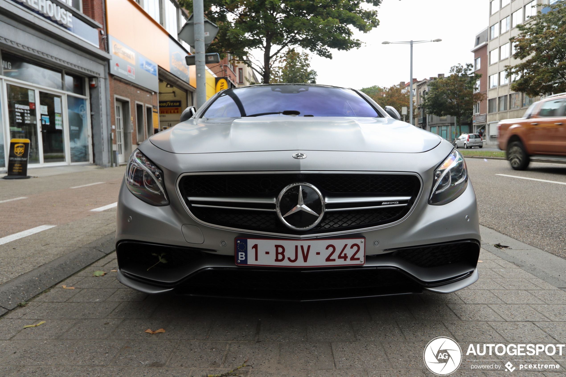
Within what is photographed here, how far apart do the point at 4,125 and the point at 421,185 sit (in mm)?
11296

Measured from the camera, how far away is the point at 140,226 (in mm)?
2105

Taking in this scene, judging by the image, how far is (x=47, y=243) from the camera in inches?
145

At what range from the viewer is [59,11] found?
478 inches

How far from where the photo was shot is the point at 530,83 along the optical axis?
25578 millimetres

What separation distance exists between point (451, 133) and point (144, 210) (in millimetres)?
74293

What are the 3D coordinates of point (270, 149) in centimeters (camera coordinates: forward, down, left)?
(215, -19, 6)

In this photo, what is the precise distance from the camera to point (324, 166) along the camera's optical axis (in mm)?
2041

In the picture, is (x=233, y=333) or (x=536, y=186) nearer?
(x=233, y=333)

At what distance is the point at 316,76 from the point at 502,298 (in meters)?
53.1

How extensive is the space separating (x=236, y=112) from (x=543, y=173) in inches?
350

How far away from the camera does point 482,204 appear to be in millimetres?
5871

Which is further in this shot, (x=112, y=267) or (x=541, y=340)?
(x=112, y=267)

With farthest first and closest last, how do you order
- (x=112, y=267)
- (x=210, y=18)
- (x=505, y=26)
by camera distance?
(x=505, y=26)
(x=210, y=18)
(x=112, y=267)

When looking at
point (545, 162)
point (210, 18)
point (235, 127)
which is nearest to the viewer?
point (235, 127)

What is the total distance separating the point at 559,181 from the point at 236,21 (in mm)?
13975

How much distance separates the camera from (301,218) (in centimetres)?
200

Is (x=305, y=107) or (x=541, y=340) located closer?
(x=541, y=340)

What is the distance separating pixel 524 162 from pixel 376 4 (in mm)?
12589

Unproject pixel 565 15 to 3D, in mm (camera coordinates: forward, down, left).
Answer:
(23203, -9039, -14750)

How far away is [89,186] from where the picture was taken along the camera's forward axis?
27.8 feet

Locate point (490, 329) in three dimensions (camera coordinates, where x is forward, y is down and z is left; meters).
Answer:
(2.11, 0.67, -0.98)

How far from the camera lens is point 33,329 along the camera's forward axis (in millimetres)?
2164
